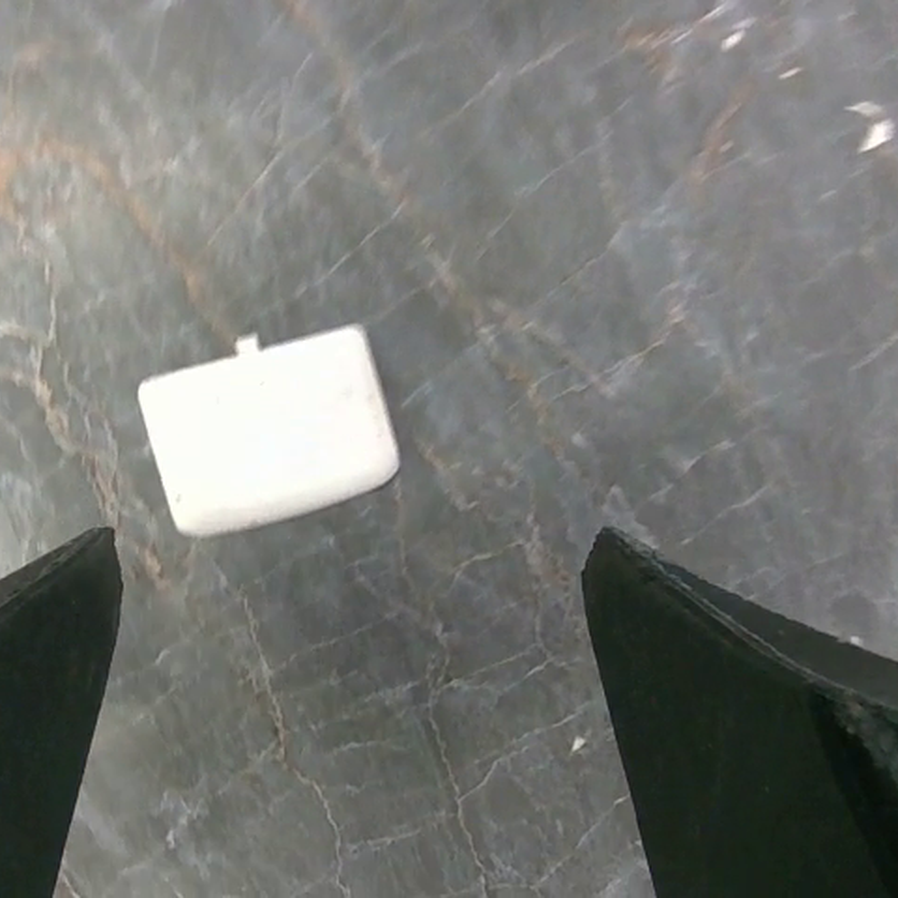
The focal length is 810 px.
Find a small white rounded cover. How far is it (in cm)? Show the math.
Position in the image: (268, 449)
Edges: (155, 459), (382, 394)
Size in the image = √((382 - 155)² + (459 - 394)²) = 236 px
Physical size ≈ 4.9 cm
Distance from the camera = focal length · physical size / size in the image = 810 · 4.9 / 236 = 16.8 cm
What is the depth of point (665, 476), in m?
0.189
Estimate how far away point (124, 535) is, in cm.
17.2
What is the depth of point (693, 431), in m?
0.189
